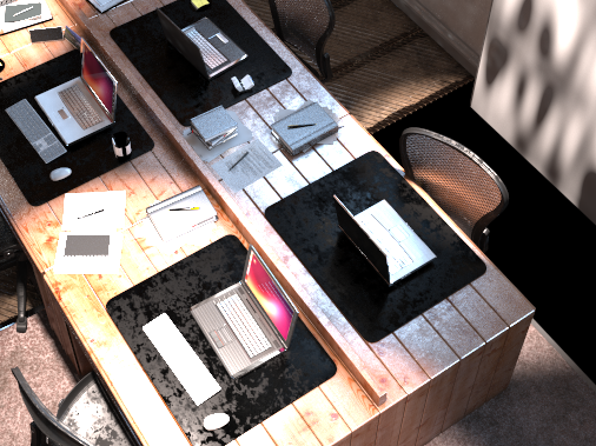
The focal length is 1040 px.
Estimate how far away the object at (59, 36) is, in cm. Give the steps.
Endpoints: (29, 31), (81, 40)
True size ~ 29.0 cm
Size in pixels = sqrt((81 - 29)**2 + (40 - 31)**2) = 53 px
Distance from the camera = focal length * true size / size in pixels = 1040 * 29.0 / 53 = 569.1 cm
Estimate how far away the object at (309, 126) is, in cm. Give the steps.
Endpoints: (281, 146), (331, 115)
True size ~ 29.8 cm
Size in pixels = sqrt((331 - 281)**2 + (146 - 115)**2) = 59 px
Distance from the camera = focal length * true size / size in pixels = 1040 * 29.8 / 59 = 525.3 cm
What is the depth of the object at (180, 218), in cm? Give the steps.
Endpoints: (135, 236), (202, 188)
True size ~ 38.5 cm
Size in pixels = sqrt((202 - 135)**2 + (236 - 188)**2) = 82 px
Distance from the camera = focal length * true size / size in pixels = 1040 * 38.5 / 82 = 488.3 cm
